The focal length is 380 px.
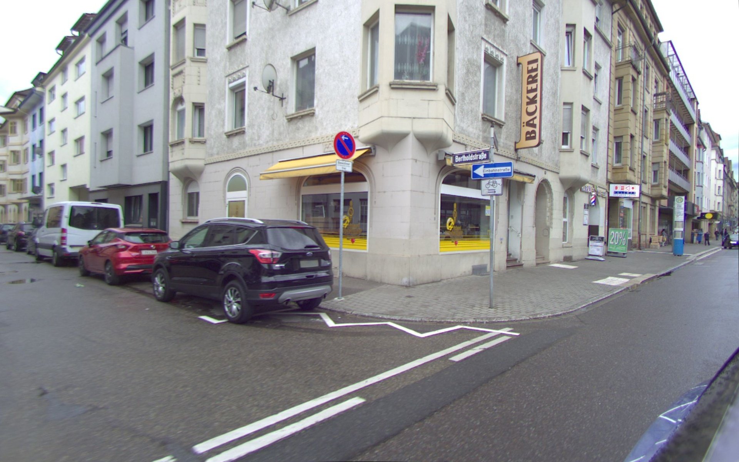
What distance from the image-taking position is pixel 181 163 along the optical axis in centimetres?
1618

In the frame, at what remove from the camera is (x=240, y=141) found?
46.3ft

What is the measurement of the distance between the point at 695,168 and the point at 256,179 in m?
53.9

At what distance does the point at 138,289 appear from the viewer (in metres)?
9.28

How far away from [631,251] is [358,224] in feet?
68.6

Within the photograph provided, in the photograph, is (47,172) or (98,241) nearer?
(98,241)

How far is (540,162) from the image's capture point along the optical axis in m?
14.2

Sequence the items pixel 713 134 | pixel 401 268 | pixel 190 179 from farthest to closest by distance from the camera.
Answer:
pixel 713 134
pixel 190 179
pixel 401 268

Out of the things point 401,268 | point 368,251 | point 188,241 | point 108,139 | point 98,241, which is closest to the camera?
point 188,241

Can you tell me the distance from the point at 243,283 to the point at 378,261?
429 centimetres

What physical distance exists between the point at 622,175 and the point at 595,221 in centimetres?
355

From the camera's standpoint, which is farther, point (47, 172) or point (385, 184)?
point (47, 172)

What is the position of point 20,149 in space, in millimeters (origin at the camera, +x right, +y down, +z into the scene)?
(-39739, -8548, 44082)

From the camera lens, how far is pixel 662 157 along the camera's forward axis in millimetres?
29269

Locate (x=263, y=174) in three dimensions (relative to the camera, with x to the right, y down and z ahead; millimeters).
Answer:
(-3056, -1533, 11605)

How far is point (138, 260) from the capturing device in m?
9.92

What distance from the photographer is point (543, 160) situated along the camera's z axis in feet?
47.2

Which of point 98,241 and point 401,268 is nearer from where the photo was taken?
point 401,268

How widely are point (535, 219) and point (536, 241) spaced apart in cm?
87

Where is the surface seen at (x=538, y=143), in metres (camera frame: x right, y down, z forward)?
(5.68, -2.61, 12.48)

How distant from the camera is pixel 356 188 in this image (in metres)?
10.4

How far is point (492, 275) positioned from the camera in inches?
426

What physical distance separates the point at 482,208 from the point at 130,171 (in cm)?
1871
